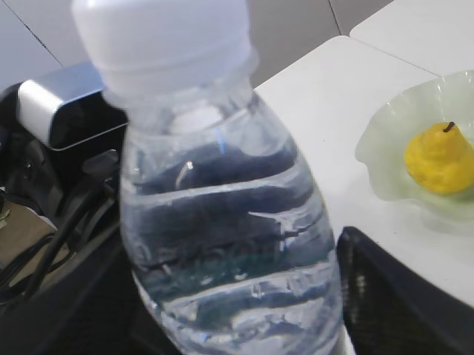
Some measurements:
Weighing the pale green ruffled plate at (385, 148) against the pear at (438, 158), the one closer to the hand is the pear.
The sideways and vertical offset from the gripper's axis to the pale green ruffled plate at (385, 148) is 0.193 m right and 0.098 m down.
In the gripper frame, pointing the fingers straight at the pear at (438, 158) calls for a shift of 0.212 m right and 0.077 m down.
